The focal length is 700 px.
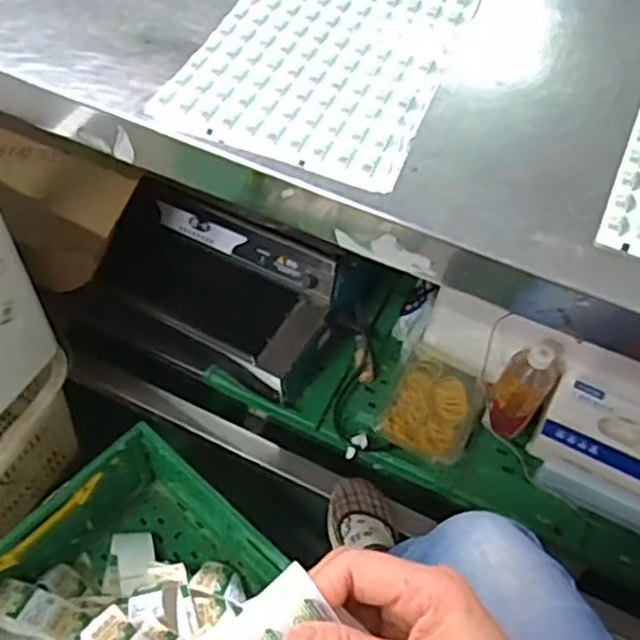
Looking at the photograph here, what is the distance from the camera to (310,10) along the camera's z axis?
2.145ft

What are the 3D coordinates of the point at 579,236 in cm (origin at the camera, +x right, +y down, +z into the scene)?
(18.8, -6.0, 52.1)

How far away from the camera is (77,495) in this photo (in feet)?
3.324

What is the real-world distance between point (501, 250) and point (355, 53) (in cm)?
23.6

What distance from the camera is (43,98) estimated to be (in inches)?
23.63

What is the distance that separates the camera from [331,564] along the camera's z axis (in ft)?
0.994

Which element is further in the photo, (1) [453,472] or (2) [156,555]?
(2) [156,555]

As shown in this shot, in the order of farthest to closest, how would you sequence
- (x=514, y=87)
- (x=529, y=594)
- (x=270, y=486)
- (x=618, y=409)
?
(x=270, y=486) > (x=618, y=409) > (x=514, y=87) > (x=529, y=594)

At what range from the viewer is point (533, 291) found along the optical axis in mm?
516

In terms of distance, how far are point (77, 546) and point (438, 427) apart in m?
0.595

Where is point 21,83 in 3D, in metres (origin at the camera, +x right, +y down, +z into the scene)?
(-0.261, -0.207, 0.599)

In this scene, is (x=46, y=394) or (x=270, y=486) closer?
(x=46, y=394)

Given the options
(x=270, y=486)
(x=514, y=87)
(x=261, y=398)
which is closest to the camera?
(x=514, y=87)

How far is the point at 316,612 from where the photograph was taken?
0.294m

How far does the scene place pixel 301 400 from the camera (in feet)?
3.550

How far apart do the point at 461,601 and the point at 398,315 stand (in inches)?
35.49

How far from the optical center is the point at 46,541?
1.020m

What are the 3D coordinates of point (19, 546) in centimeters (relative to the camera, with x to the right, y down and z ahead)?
(-42.2, 31.7, 95.6)

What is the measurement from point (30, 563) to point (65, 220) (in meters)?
0.505

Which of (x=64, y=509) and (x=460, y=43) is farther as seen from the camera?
(x=64, y=509)

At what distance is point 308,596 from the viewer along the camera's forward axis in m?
0.294

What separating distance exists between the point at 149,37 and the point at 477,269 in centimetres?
35.8

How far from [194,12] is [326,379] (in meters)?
0.614
